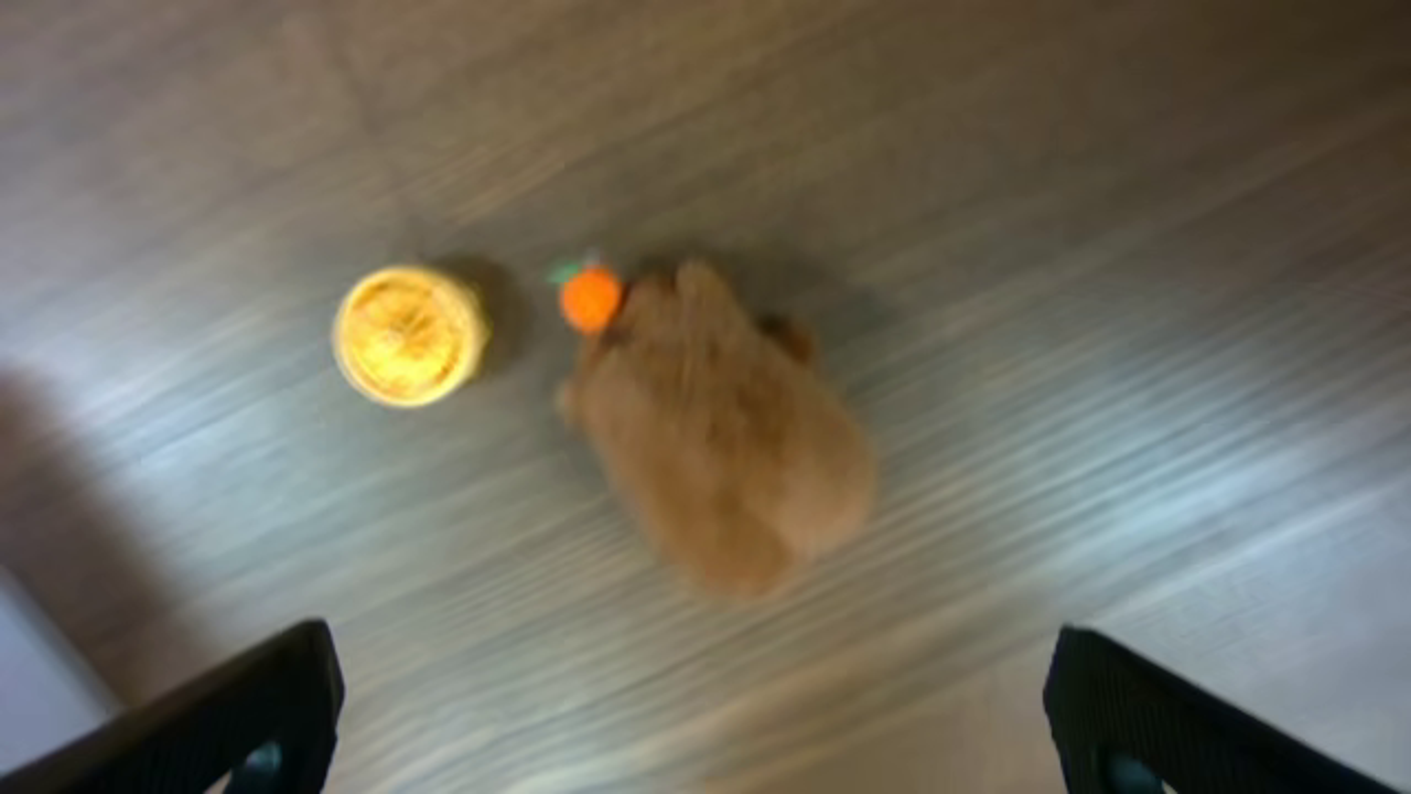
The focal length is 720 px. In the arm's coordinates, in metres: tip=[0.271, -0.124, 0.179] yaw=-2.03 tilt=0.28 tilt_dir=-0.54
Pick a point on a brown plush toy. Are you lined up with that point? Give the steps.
Brown plush toy: at (728, 440)
Spot straight below the gripper: (691, 452)
Gap right in the picture ≈ 0.012 m
Gap up in the picture ≈ 0.004 m
Picture right, in the arm's axes = (cos(yaw), sin(yaw)) = (cos(-2.03), sin(-2.03)) = (-0.443, -0.896)
Picture up, in the arm's axes = (-sin(yaw), cos(yaw)) = (0.896, -0.443)
Move = gap right * picture right + gap up * picture up = 0.012 * (-0.443, -0.896) + 0.004 * (0.896, -0.443) = (-0.002, -0.013) m
Target = tip + move = (0.271, -0.124) + (-0.002, -0.013) = (0.269, -0.137) m
Length of the move = sqrt((-0.002)^2 + (-0.013)^2) = 0.013 m
Lined up (within 0.02 m)? 0.013 < 0.02, so yes
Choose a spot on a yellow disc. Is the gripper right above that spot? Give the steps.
Yellow disc: at (408, 327)
Spot straight below the gripper: (691, 452)
Gap right in the picture ≈ -0.105 m
Gap up in the picture ≈ 0.033 m
Picture right, in the arm's axes = (cos(yaw), sin(yaw)) = (cos(-2.03), sin(-2.03)) = (-0.443, -0.896)
Picture up, in the arm's axes = (-sin(yaw), cos(yaw)) = (0.896, -0.443)
Move = gap right * picture right + gap up * picture up = -0.105 * (-0.443, -0.896) + 0.033 * (0.896, -0.443) = (0.076, 0.079) m
Target = tip + move = (0.271, -0.124) + (0.076, 0.079) = (0.347, -0.045) m
Length of the move = sqrt(0.076^2 + 0.079^2) = 0.110 m
Lined up (within 0.02 m)? 0.110 >= 0.02, so no
